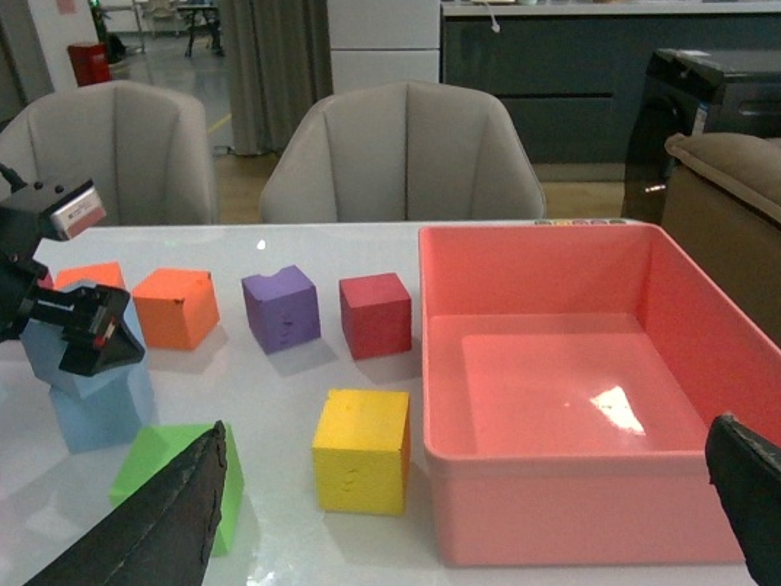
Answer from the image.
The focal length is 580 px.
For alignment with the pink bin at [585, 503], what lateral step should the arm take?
3.9 inches to the right
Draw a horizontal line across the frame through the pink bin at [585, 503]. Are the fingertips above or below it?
above
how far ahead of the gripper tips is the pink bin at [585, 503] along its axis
6.1 inches
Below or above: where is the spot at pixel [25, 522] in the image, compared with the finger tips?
below
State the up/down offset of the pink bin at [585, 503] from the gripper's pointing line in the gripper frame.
7.6 inches down
